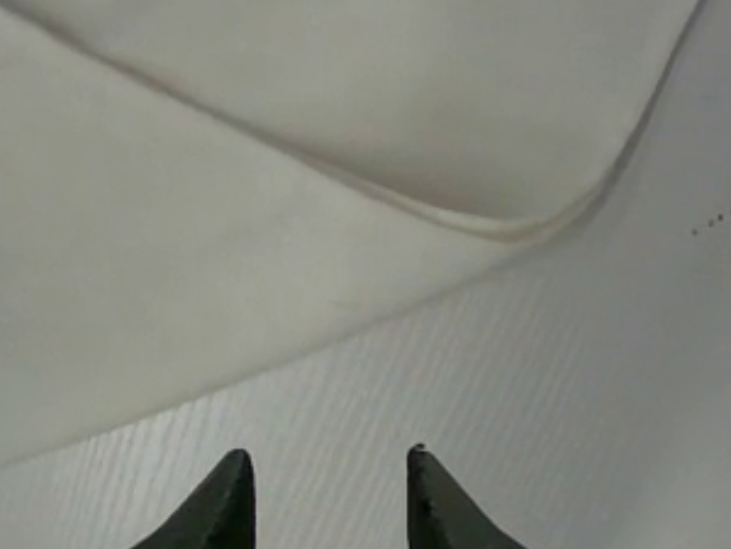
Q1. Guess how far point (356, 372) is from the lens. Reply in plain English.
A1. About 31.1 centimeters from the camera.

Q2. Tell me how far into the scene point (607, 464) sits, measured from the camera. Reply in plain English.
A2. It's roughly 29.8 centimeters from the lens.

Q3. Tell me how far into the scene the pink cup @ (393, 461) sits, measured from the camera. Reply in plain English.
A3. This photo doesn't show any pink cup.

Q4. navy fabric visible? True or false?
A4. False

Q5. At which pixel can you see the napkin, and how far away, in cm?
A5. (247, 10), 30.9 centimeters

